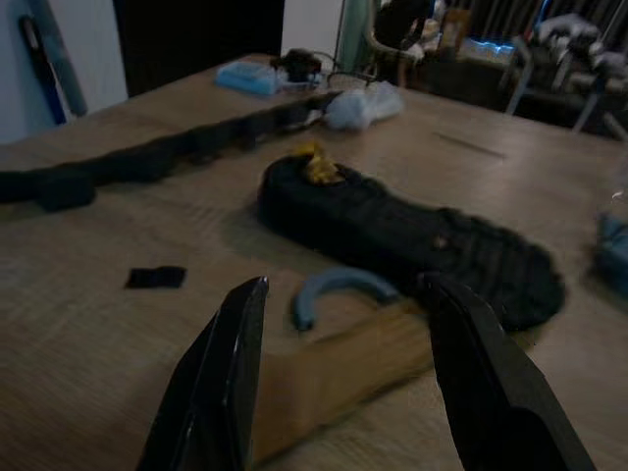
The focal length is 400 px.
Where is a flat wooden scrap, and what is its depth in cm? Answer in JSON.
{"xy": [339, 377], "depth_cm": 17.6}
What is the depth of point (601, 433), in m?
0.18
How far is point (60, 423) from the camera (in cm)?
15.2
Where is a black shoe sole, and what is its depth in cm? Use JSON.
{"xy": [407, 240], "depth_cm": 24.1}
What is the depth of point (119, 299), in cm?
20.4
